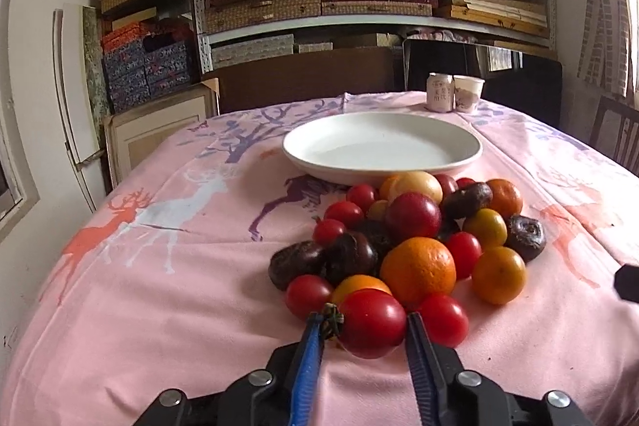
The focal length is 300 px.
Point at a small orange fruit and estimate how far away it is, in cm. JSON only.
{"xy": [417, 269], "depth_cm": 16.3}
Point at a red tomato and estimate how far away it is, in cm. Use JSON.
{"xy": [374, 318], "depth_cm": 11.0}
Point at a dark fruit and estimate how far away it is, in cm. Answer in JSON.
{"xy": [527, 238], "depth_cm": 21.5}
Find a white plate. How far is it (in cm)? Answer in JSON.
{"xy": [349, 150], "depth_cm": 40.8}
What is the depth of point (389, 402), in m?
0.128
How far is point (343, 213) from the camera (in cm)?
24.3
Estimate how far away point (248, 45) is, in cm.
109.4
